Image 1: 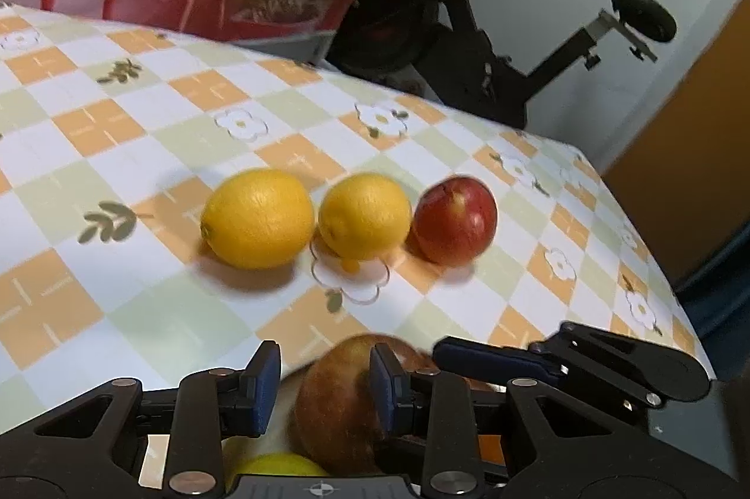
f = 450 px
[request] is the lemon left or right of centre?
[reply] left
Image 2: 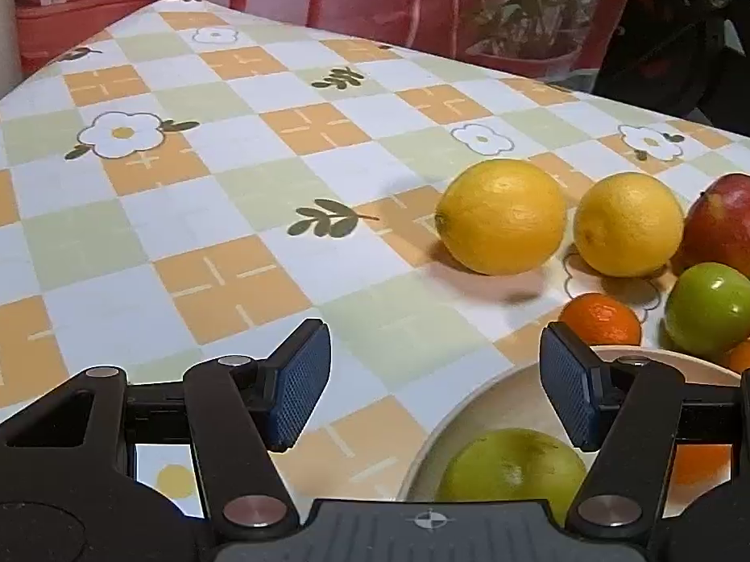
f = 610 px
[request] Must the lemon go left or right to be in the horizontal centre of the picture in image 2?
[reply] left
